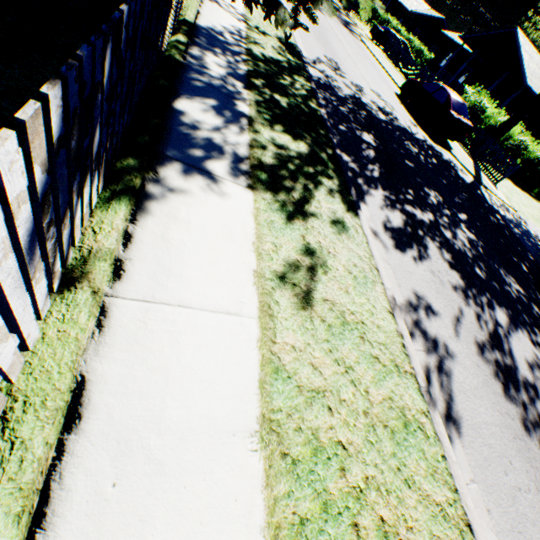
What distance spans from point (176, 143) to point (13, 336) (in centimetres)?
257

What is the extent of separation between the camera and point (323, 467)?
6.45ft

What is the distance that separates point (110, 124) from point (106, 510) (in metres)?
2.44

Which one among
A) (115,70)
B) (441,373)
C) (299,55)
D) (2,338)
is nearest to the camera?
(2,338)

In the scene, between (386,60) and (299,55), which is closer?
(299,55)

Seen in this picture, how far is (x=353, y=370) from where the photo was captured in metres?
2.60

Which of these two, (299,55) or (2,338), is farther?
(299,55)

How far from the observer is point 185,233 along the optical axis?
99.0 inches

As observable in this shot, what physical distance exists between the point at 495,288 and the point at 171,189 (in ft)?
23.0

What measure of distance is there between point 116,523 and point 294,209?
327cm

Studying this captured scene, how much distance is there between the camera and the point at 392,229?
509 centimetres

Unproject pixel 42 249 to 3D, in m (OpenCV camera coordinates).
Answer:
(-1.20, -0.11, 1.42)

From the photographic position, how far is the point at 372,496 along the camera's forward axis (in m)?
2.02

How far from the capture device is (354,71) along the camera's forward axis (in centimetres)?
1268

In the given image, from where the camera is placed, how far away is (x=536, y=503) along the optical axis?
9.83 ft

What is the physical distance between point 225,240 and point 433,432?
9.21 feet

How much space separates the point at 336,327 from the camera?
2.80 meters

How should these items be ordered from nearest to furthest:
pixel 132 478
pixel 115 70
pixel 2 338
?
pixel 2 338 < pixel 132 478 < pixel 115 70

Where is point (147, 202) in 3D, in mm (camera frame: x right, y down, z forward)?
(-1136, -628, 2498)

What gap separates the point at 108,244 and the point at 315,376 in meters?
2.01

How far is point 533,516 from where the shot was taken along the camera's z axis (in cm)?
287

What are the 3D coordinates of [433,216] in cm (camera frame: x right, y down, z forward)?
(403, -132, 666)
